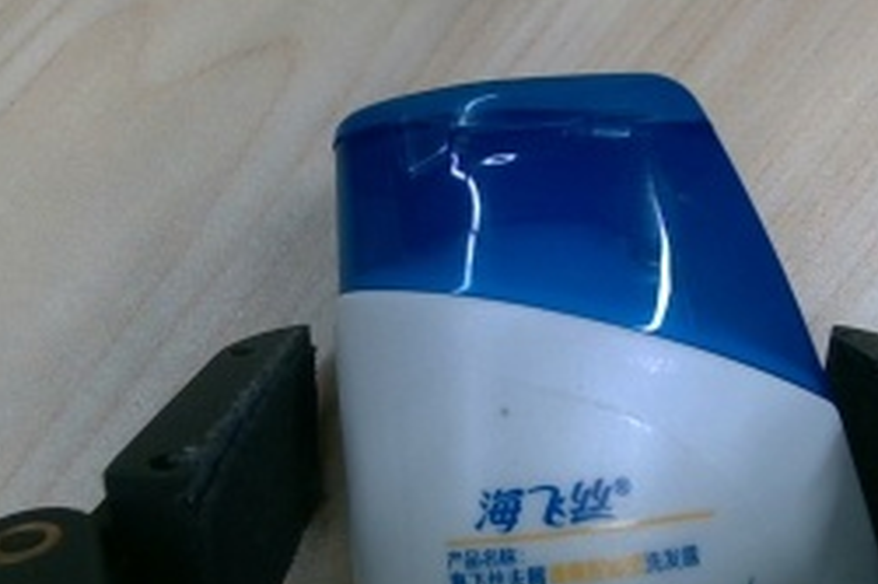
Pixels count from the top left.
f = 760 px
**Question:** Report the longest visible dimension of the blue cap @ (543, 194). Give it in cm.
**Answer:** Roughly 4.8 centimeters

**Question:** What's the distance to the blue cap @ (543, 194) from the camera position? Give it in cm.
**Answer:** Roughly 7.8 centimeters

